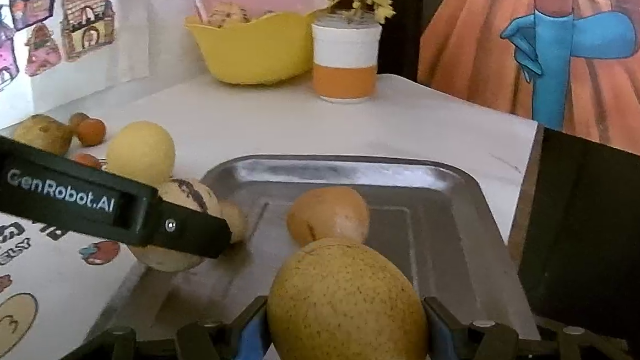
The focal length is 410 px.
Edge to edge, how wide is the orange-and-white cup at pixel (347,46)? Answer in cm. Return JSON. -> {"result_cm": 7.7}
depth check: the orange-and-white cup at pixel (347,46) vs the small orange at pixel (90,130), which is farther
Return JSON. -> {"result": "orange-and-white cup"}
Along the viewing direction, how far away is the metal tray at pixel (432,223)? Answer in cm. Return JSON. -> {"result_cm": 27.5}
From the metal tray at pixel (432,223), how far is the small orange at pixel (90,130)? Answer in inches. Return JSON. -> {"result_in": 13.9}
